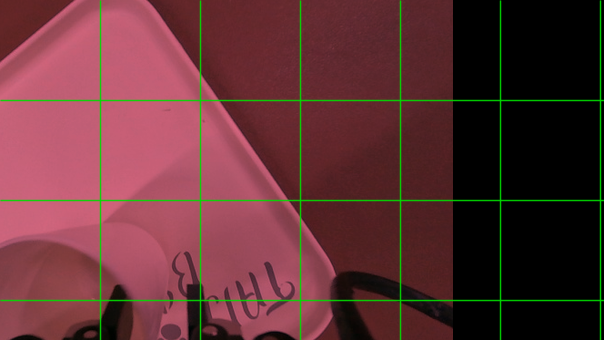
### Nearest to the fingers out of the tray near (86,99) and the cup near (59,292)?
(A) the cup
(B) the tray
(A)

